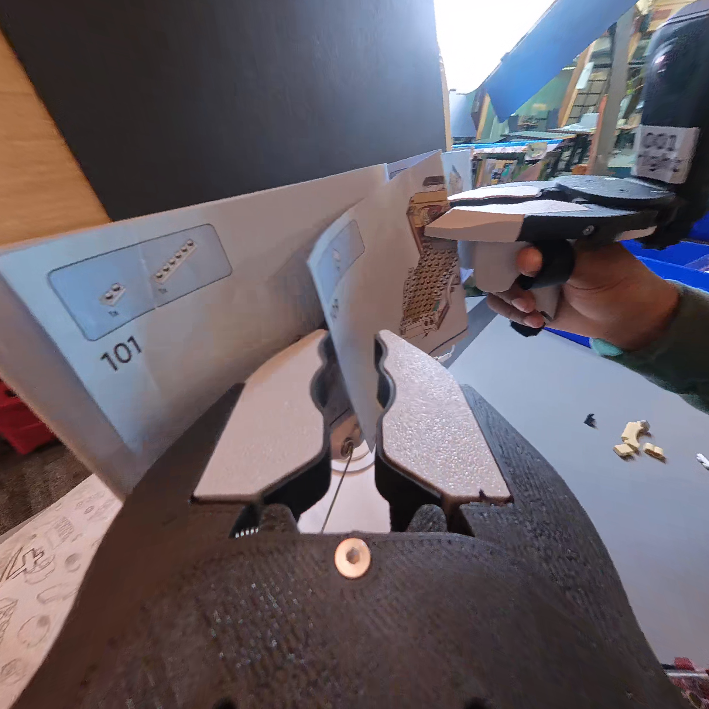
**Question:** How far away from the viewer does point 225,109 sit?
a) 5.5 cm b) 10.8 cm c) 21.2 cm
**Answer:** b) 10.8 cm

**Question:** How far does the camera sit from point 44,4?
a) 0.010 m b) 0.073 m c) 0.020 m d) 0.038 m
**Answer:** b) 0.073 m

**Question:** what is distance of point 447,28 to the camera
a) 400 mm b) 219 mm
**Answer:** a) 400 mm

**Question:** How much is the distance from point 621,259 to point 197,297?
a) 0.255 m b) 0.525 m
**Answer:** a) 0.255 m

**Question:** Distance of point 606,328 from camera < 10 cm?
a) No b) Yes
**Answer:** a) No

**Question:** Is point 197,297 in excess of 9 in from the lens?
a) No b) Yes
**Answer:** a) No

